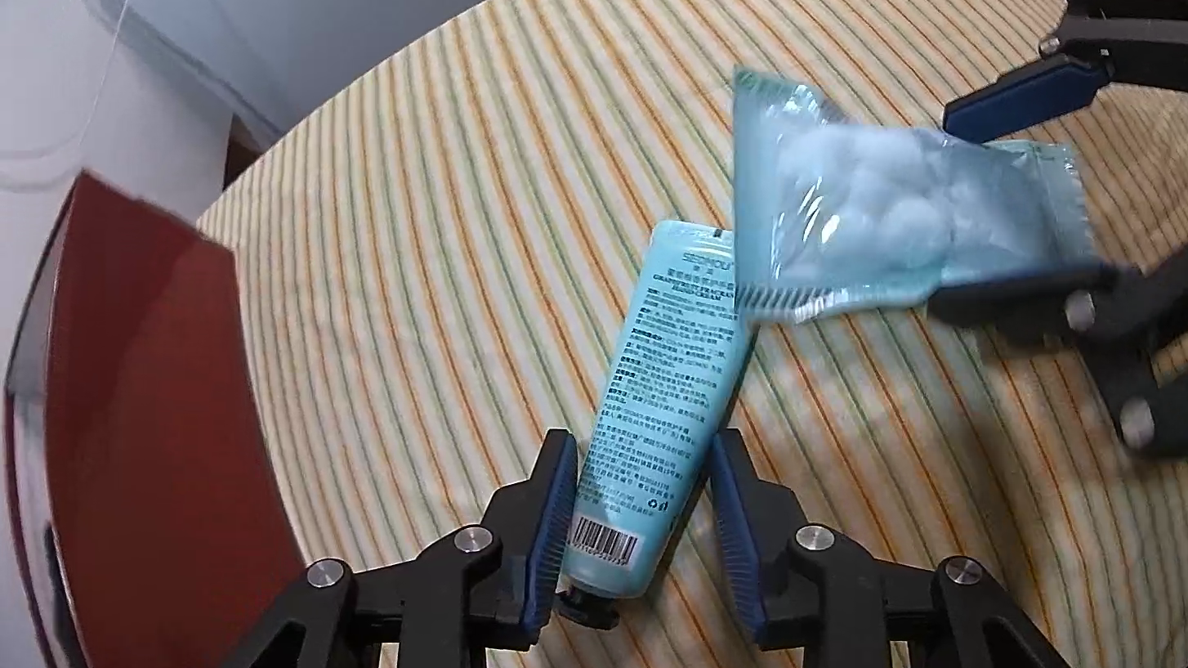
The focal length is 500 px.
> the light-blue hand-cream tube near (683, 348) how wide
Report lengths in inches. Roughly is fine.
1 inch wide.
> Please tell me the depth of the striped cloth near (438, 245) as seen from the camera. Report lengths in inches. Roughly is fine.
That's 6 inches.
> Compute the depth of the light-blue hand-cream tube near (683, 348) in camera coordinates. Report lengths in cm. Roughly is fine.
The camera is 12 centimetres from the light-blue hand-cream tube near (683, 348).
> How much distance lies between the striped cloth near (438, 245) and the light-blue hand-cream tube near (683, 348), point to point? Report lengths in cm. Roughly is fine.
That's roughly 9 centimetres.
